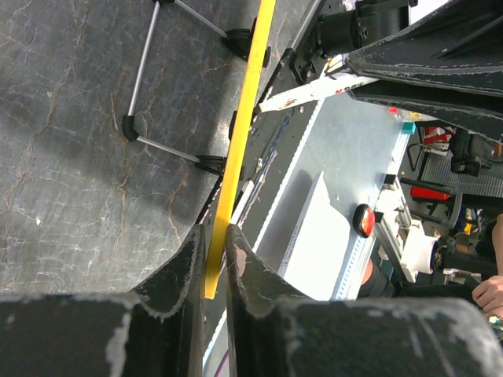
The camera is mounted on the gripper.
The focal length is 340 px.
Figure out the distance from the fingertips to the yellow strip seen at 264,20.
Answer: Distance is 9.4 cm.
